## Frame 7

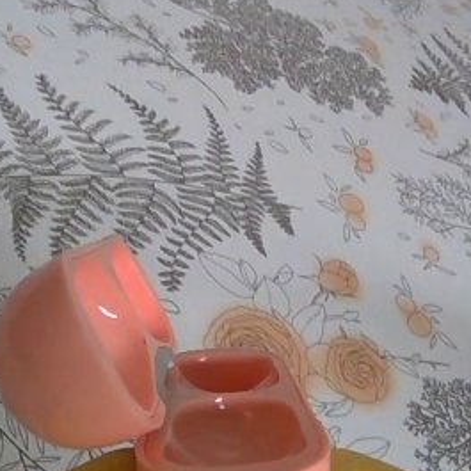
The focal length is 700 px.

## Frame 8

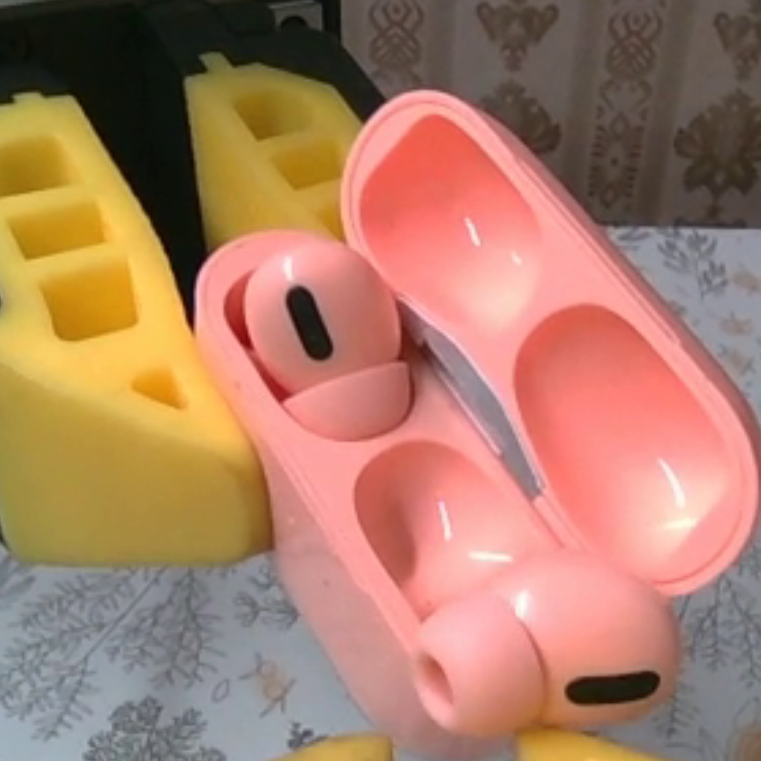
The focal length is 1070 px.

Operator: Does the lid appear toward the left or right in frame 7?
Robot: Left.
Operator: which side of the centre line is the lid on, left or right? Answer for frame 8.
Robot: Right.
